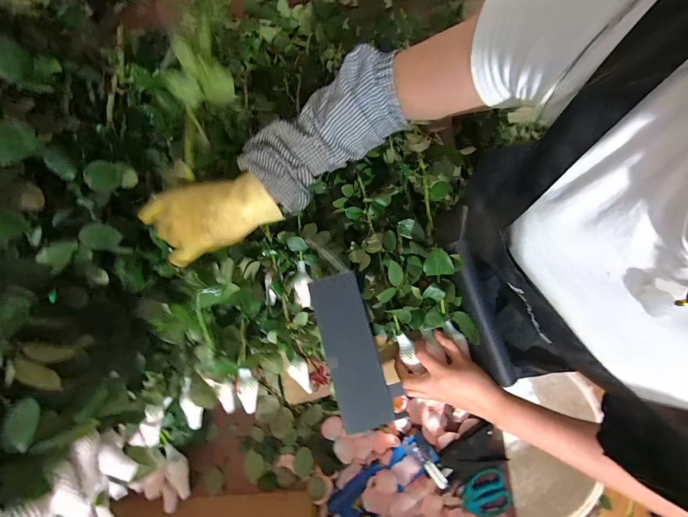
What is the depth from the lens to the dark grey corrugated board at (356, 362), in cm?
43.4
